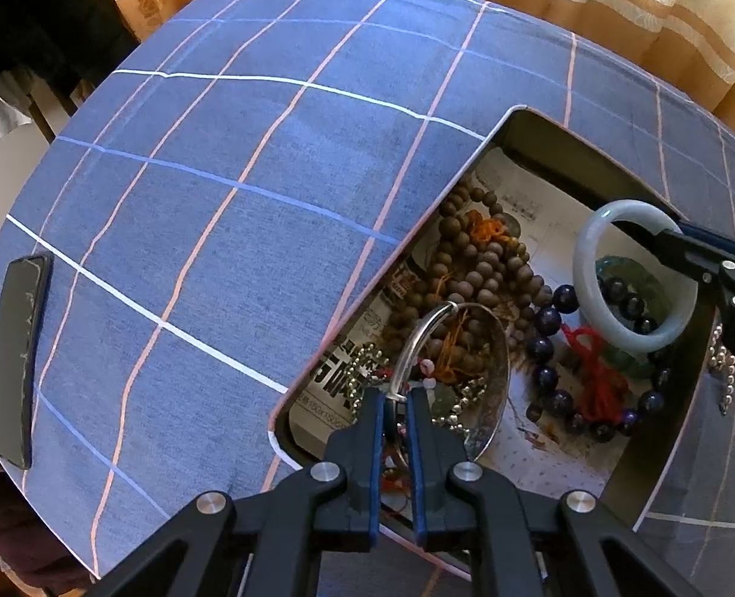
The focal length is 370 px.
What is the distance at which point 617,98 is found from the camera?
22.2cm

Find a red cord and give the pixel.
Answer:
[597,377]

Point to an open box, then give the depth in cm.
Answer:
[543, 140], 17.3 cm

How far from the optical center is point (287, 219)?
196 millimetres

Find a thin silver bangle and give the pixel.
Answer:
(423, 335)

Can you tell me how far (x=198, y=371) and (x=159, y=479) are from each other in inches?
2.53

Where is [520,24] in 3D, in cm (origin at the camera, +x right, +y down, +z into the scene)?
(13.6, -25.3, 24.8)

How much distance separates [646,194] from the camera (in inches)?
5.81

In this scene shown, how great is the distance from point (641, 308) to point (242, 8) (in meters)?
0.441

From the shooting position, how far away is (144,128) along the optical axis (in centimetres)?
23.3

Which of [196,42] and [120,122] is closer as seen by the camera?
[120,122]

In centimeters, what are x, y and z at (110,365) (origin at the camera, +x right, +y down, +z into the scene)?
(-15.1, 3.8, 17.5)

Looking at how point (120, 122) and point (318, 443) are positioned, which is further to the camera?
point (120, 122)

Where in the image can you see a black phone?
(18, 359)

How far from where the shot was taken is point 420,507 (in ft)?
0.221

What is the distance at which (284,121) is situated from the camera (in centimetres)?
22.0

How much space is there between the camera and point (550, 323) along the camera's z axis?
157 mm

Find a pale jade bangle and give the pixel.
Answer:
(597, 275)

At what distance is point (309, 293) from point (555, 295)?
0.120m

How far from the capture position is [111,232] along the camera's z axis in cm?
20.3

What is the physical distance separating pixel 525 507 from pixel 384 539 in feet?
0.349

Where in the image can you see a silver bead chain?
(726, 365)

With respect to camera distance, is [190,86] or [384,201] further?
[190,86]
